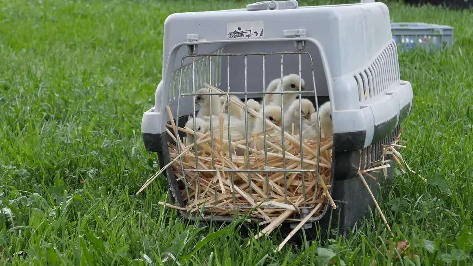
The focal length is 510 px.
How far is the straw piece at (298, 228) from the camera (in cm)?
174.6
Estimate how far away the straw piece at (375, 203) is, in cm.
179.2
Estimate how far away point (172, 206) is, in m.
1.932
